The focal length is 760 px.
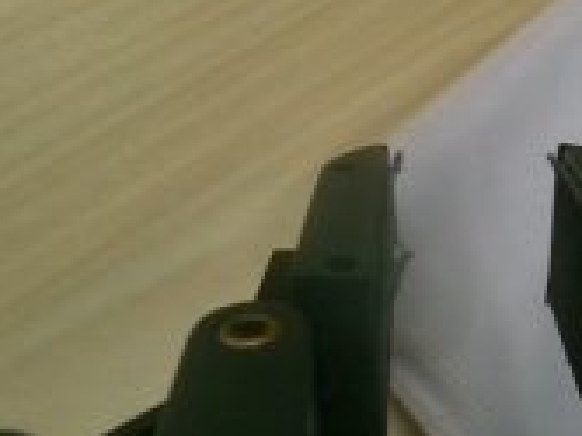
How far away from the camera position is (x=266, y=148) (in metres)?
0.154

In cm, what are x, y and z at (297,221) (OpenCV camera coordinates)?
(0.2, 0.1, 14.7)

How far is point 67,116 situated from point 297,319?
0.095 meters

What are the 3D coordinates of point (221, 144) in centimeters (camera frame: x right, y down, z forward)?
(-1.3, -1.5, 15.3)

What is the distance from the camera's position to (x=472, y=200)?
0.148 m

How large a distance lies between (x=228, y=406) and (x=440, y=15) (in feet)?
0.443

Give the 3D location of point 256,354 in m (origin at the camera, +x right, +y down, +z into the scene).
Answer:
(-0.003, 0.012, 0.069)

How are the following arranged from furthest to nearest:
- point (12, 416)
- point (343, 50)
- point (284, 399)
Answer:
point (343, 50), point (12, 416), point (284, 399)

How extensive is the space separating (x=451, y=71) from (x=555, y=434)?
8.1cm

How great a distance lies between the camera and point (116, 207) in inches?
5.72

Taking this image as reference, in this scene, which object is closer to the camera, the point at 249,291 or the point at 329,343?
the point at 329,343

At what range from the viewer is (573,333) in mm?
89

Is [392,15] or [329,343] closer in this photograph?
[329,343]

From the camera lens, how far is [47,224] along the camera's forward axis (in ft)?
0.467

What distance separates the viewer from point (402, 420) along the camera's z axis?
133mm

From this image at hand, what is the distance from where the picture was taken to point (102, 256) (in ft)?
0.462

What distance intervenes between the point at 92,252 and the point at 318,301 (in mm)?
75

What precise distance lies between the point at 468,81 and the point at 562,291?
82 mm

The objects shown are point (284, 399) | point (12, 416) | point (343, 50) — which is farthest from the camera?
point (343, 50)

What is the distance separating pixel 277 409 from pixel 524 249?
0.305 ft

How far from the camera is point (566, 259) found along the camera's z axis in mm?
91

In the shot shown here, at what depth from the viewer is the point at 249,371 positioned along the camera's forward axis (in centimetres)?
6.7
